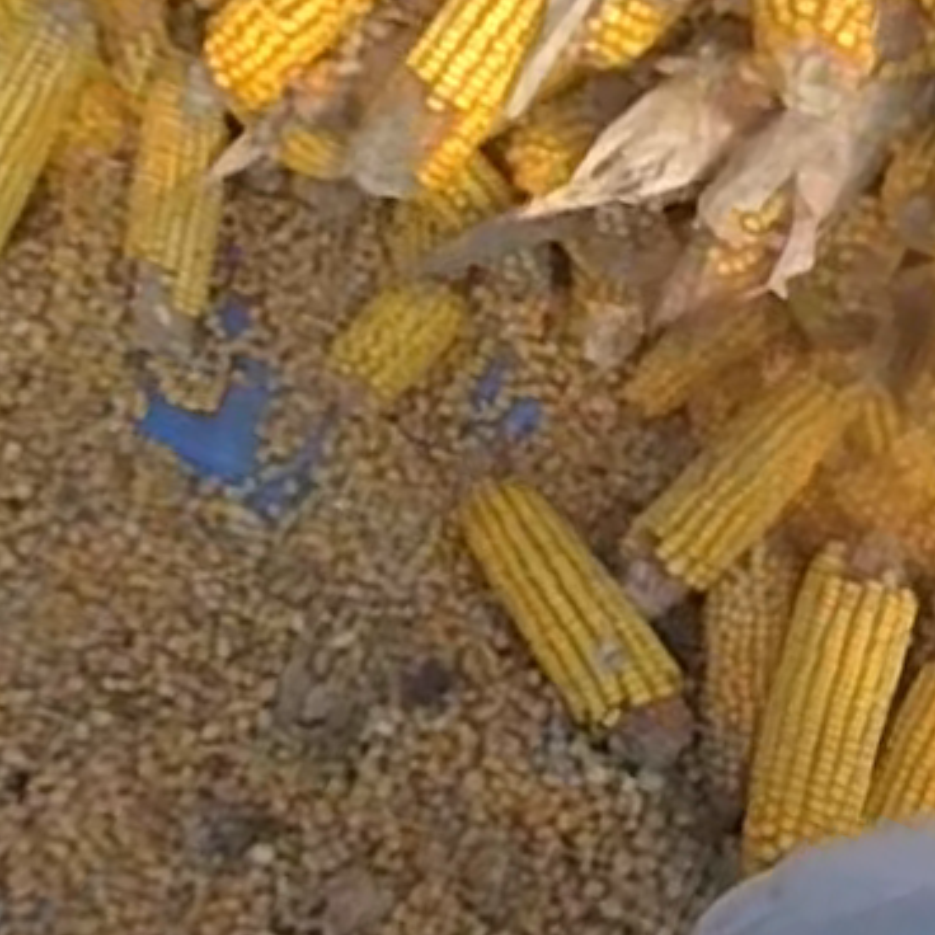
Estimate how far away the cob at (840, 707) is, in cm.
76.5
